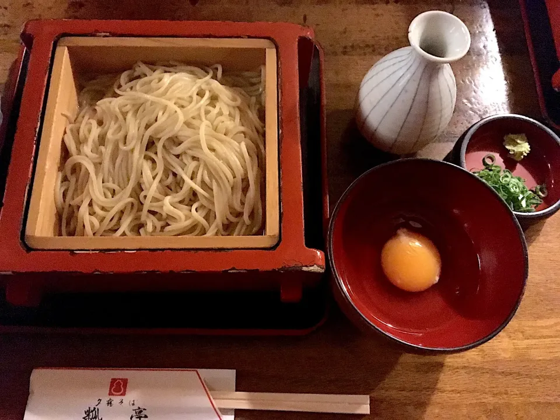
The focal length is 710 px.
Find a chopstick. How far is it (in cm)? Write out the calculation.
Location: (292, 402)
Edge pixels: (212, 396), (368, 405)
Span in pixels = √((368 - 212)² + (405 - 396)²) = 156 px
Physical span ≈ 9.8 cm
Depth = focal length × physical span / span in pixels = 710 × 9.8 / 156 = 44.6 cm
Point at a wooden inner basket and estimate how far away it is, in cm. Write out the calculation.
Location: (119, 61)
Edge pixels: (35, 173), (275, 79)
Span in pixels = √((275 - 35)² + (173 - 79)²) = 258 px
Physical span ≈ 16.7 cm
Depth = focal length × physical span / span in pixels = 710 × 16.7 / 258 = 46.0 cm
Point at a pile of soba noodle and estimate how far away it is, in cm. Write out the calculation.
Location: (165, 153)
Edge pixels: (56, 185), (263, 125)
Span in pixels = √((263 - 56)² + (185 - 125)²) = 216 px
Physical span ≈ 14.2 cm
Depth = focal length × physical span / span in pixels = 710 × 14.2 / 216 = 46.7 cm
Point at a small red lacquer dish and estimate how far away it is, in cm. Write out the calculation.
Location: (458, 242)
Edge pixels: (344, 193), (512, 316)
Span in pixels = √((512 - 344)² + (316 - 193)²) = 208 px
Physical span ≈ 13.5 cm
Depth = focal length × physical span / span in pixels = 710 × 13.5 / 208 = 46.1 cm
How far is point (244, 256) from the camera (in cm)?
41.4
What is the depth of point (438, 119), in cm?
45.9
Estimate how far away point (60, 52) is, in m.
0.464
